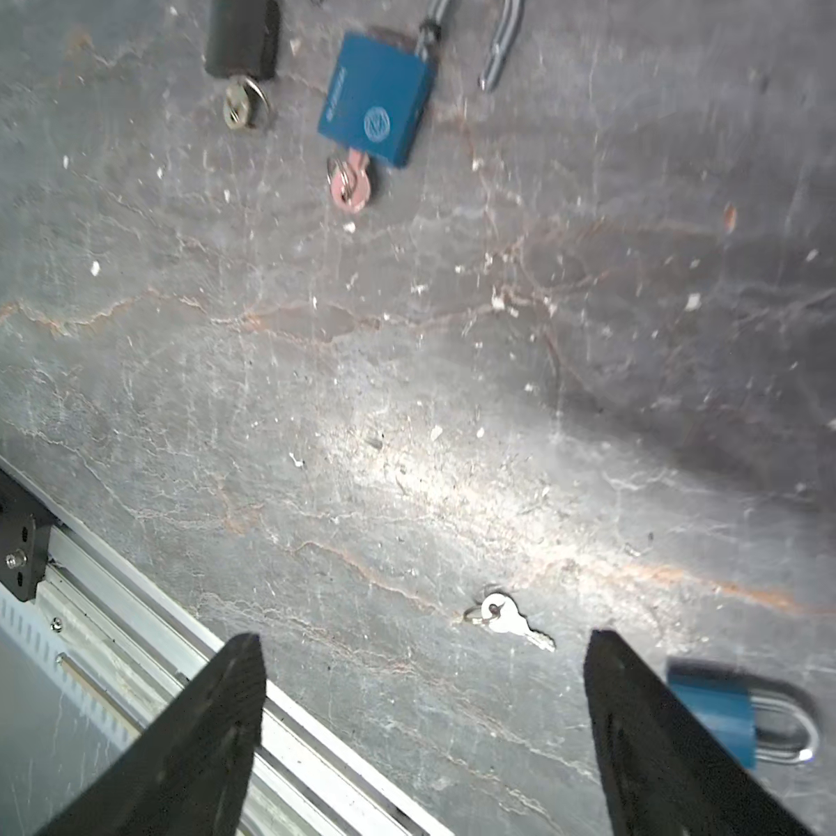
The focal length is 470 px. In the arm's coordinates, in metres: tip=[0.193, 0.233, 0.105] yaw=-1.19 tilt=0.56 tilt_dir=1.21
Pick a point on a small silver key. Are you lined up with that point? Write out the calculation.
Small silver key: pixel (500, 614)
Spot straight below the gripper: (525, 515)
Gap right in the picture ≈ -0.010 m
Gap up in the picture ≈ -0.040 m
Picture right, in the arm's axes = (cos(yaw), sin(yaw)) = (cos(-1.19), sin(-1.19)) = (0.372, -0.928)
Picture up, in the arm's axes = (-sin(yaw), cos(yaw)) = (0.928, 0.372)
Move = gap right · picture right + gap up · picture up = -0.010 · (0.372, -0.928) + (-0.040) · (0.928, 0.372) = (-0.041, -0.006) m
Target = tip + move = (0.193, 0.233) + (-0.041, -0.006) = (0.152, 0.227) m
Distance to move = √((-0.041)² + (-0.006)²) = 0.041 m
Lined up (within 0.02 m)? 0.041 ≥ 0.02, so no
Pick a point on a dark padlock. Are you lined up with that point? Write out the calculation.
Dark padlock: pixel (240, 47)
Spot straight below the gripper: (525, 515)
Gap right in the picture ≈ -0.122 m
Gap up in the picture ≈ 0.180 m
Picture right, in the arm's axes = (cos(yaw), sin(yaw)) = (cos(-1.19), sin(-1.19)) = (0.372, -0.928)
Picture up, in the arm's axes = (-sin(yaw), cos(yaw)) = (0.928, 0.372)
Move = gap right · picture right + gap up · picture up = -0.122 · (0.372, -0.928) + 0.180 · (0.928, 0.372) = (0.122, 0.180) m
Target = tip + move = (0.193, 0.233) + (0.122, 0.180) = (0.315, 0.413) m
Distance to move = √(0.122² + 0.180²) = 0.217 m
Lined up (within 0.02 m)? 0.217 ≥ 0.02, so no
